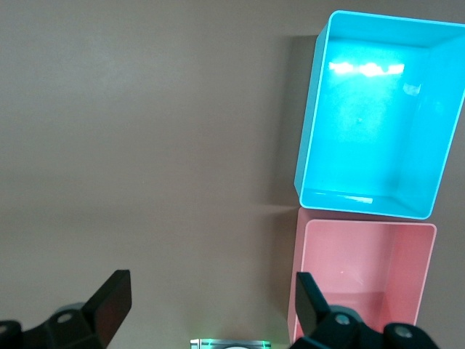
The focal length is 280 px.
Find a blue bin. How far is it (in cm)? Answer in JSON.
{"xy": [385, 101], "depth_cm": 53.1}
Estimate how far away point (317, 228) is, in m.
0.599
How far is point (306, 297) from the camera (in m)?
0.125
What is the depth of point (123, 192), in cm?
57.2
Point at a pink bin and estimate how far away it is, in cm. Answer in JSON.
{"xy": [367, 265], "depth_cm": 61.8}
